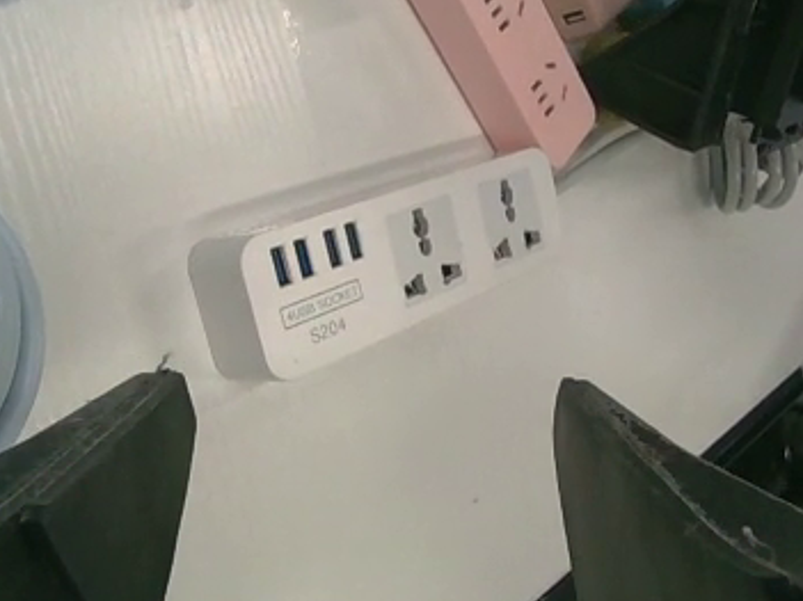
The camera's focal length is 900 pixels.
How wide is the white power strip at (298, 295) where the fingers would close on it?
Approximately 4.7 centimetres

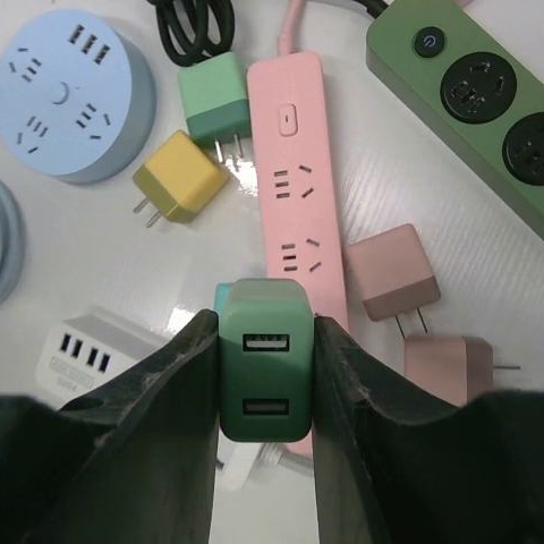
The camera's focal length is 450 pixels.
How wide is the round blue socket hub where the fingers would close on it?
Approximately 11.2 centimetres

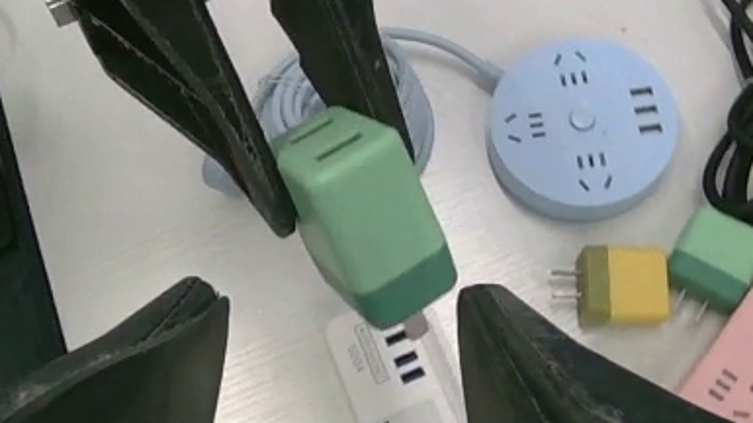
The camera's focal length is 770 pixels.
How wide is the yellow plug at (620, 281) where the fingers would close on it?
Approximately 4.7 centimetres

